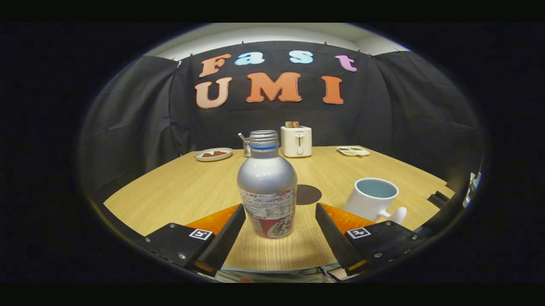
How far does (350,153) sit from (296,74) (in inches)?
23.83

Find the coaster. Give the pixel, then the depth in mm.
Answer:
(307, 193), 299 mm

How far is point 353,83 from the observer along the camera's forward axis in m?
0.67

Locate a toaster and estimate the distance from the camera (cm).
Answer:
(296, 140), 57.1 cm

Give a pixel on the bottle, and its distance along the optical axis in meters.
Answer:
(267, 186), 0.128 meters

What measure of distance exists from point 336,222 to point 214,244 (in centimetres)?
9.5

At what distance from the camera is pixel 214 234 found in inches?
3.00

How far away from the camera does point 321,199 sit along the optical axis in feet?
0.89

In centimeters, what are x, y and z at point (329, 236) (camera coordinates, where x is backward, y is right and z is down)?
(-9.3, 4.5, 7.5)

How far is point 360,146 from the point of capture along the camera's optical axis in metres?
0.79

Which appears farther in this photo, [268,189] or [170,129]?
[170,129]

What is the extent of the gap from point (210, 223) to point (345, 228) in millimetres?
109

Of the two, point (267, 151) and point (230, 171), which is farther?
point (230, 171)

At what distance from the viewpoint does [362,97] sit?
697mm

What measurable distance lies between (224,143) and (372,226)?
90.6 cm

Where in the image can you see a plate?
[213, 154]

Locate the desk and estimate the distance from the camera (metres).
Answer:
(179, 191), 0.302 metres

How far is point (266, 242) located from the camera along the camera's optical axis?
0.531 ft

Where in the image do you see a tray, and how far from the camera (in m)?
(353, 150), 0.639 m

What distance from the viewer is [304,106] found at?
76.0 cm

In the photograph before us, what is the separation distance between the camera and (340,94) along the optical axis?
712 millimetres

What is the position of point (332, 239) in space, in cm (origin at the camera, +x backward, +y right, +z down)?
(-8.5, 4.5, 7.2)

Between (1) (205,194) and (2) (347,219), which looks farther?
(1) (205,194)
